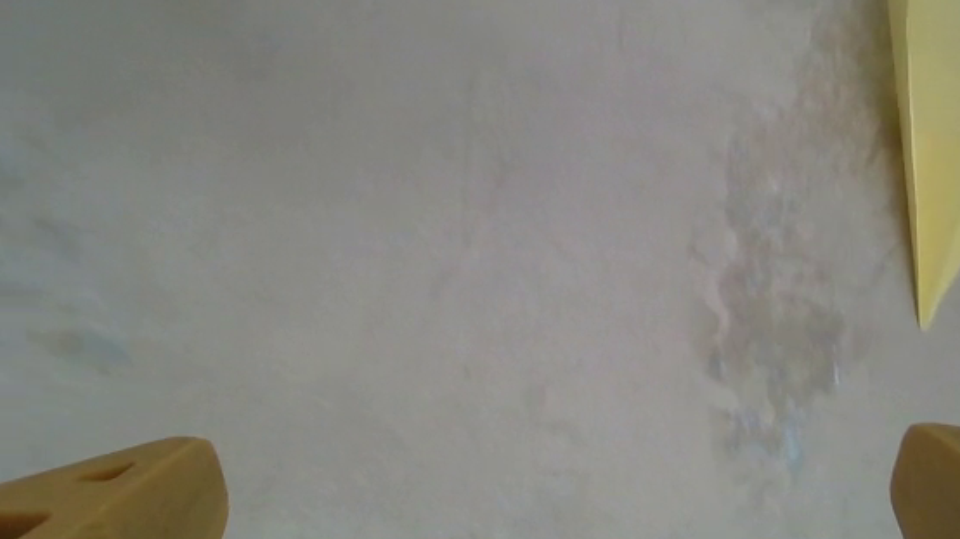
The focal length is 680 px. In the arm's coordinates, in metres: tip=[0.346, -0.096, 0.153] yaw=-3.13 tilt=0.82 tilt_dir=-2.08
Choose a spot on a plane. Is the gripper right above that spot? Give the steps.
Plane: at (955, 97)
Going straight down, the gripper lands at: (345, 409)
Gap right in the picture ≈ 0.280 m
Gap up in the picture ≈ 0.147 m
Picture right, in the arm's axes = (cos(yaw), sin(yaw)) = (cos(-3.13), sin(-3.13)) = (-1.000, -0.012)
Picture up, in the arm's axes = (-sin(yaw), cos(yaw)) = (0.012, -1.000)
Move = gap right × picture right + gap up × picture up = 0.280 × (-1.000, -0.012) + 0.147 × (0.012, -1.000) = (-0.278, -0.150) m
Target = tip + move = (0.346, -0.096) + (-0.278, -0.150) = (0.068, -0.246) m
Length of the move = √((-0.278)² + (-0.150)²) = 0.316 m
Lined up (within 0.02 m)? 0.316 ≥ 0.02, so no
